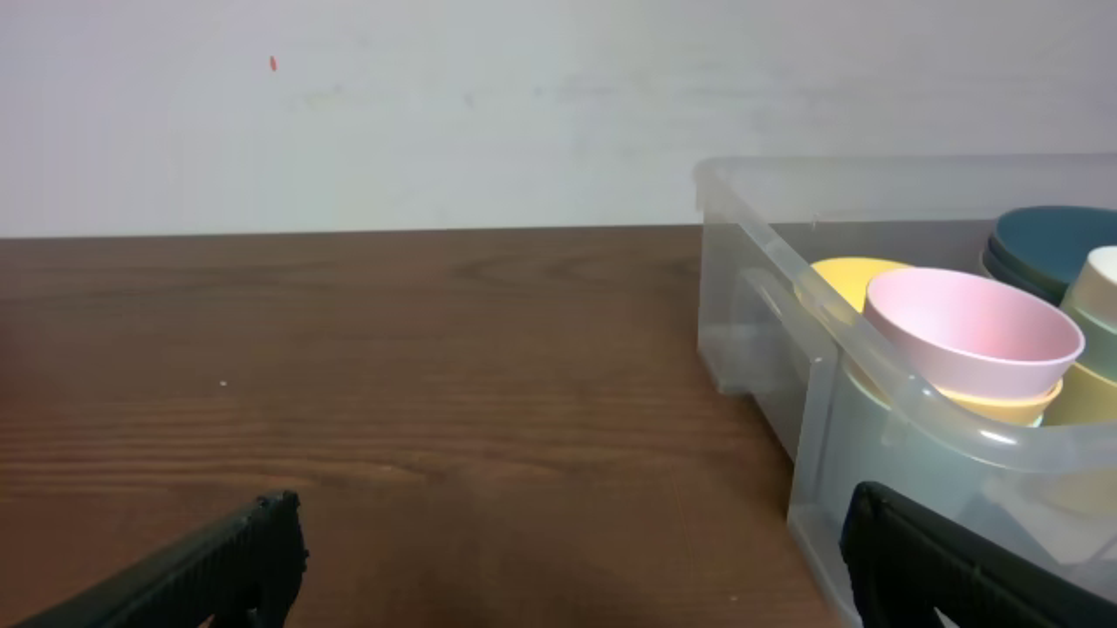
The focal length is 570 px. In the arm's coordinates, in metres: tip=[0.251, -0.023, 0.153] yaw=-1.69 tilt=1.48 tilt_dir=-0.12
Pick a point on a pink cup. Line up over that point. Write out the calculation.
Pink cup: at (973, 332)
Spot straight below the gripper: below the picture
Gap right in the picture ≈ 0.178 m
Gap up in the picture ≈ 0.139 m
Picture right, in the arm's axes = (cos(yaw), sin(yaw)) = (cos(-1.69), sin(-1.69)) = (-0.119, -0.993)
Picture up, in the arm's axes = (-sin(yaw), cos(yaw)) = (0.993, -0.119)
Move = gap right × picture right + gap up × picture up = 0.178 × (-0.119, -0.993) + 0.139 × (0.993, -0.119) = (0.117, -0.193) m
New position = tip + move = (0.251, -0.023) + (0.117, -0.193) = (0.368, -0.216) m
Distance to move = √(0.117² + (-0.193)²) = 0.226 m
Lined up to begin with (within 0.02 m)? 0.226 ≥ 0.02, so no
